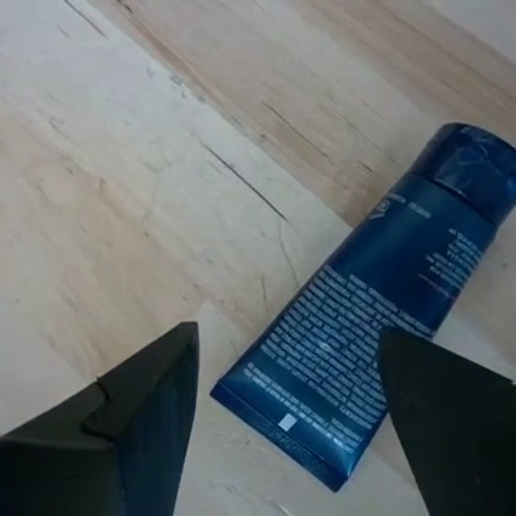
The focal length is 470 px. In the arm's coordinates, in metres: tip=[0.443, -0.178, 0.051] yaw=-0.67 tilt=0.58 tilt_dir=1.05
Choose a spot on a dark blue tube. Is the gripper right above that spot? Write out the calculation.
Dark blue tube: pixel (380, 316)
Spot straight below the gripper: (291, 348)
Offset right in the picture ~ 0.025 m
Offset up in the picture ~ 0.008 m
Picture right, in the arm's axes = (cos(yaw), sin(yaw)) = (cos(-0.67), sin(-0.67)) = (0.784, -0.621)
Picture up, in the arm's axes = (-sin(yaw), cos(yaw)) = (0.621, 0.784)
Move = offset right * picture right + offset up * picture up = 0.025 * (0.784, -0.621) + 0.008 * (0.621, 0.784) = (0.025, -0.009) m
Target = tip + move = (0.443, -0.178) + (0.025, -0.009) = (0.468, -0.187) m
Distance to move = sqrt(0.025**2 + (-0.009)**2) = 0.027 m
Lined up (within 0.02 m)? 0.027 >= 0.02, so no
